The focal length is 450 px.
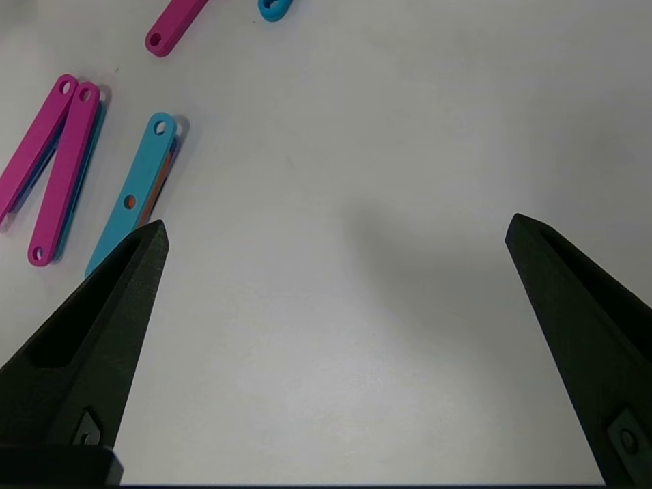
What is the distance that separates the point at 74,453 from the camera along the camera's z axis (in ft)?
0.198

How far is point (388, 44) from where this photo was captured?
25.5 cm

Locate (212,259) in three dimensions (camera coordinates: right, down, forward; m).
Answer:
(-0.068, 0.009, 0.264)

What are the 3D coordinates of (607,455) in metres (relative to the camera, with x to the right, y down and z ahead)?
(0.052, 0.039, 0.084)

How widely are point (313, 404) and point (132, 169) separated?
0.589 ft

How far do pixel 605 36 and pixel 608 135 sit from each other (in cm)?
5.1

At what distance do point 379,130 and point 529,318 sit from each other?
0.406ft

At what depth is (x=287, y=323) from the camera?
0.246 m

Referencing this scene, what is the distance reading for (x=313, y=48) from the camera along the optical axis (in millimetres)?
266

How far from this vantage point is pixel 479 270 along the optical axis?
0.225 metres

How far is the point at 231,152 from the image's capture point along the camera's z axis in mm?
271

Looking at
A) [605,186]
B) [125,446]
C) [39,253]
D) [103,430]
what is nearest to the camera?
[103,430]

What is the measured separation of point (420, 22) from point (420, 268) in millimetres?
137

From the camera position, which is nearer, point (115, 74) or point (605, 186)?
point (605, 186)

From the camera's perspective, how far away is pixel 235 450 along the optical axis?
0.243 meters

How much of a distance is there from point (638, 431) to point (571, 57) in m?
0.210

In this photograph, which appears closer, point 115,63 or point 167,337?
point 167,337

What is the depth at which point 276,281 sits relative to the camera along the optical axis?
9.89 inches

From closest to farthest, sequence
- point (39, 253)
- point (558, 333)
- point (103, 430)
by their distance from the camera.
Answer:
point (103, 430)
point (558, 333)
point (39, 253)

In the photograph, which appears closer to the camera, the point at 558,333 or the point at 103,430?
the point at 103,430

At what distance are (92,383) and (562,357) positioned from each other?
0.097 meters

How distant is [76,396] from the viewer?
71 mm

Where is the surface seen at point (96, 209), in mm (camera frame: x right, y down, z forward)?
(-155, -24, 292)
